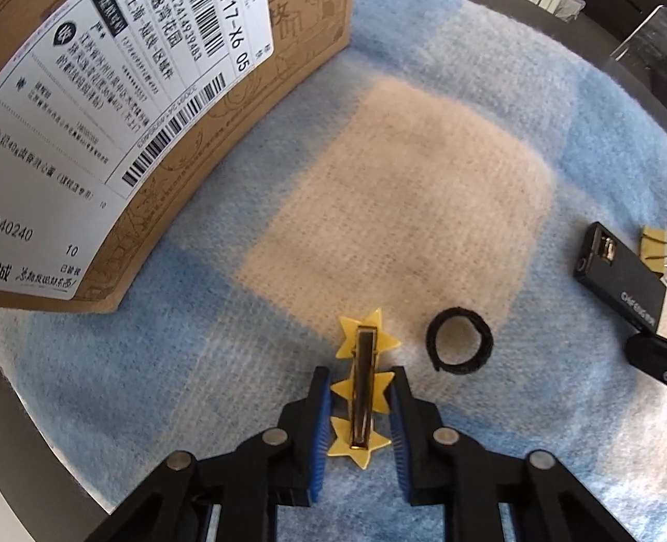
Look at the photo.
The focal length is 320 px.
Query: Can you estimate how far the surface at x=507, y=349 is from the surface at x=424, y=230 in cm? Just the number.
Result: 5.7
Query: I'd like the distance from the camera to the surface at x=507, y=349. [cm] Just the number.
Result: 10.8
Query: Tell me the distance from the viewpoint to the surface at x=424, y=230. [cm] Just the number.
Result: 11.8
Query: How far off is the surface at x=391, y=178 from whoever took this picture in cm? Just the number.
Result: 12.2
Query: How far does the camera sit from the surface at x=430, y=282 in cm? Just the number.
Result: 11.4
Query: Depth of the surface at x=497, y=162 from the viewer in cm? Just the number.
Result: 12.3
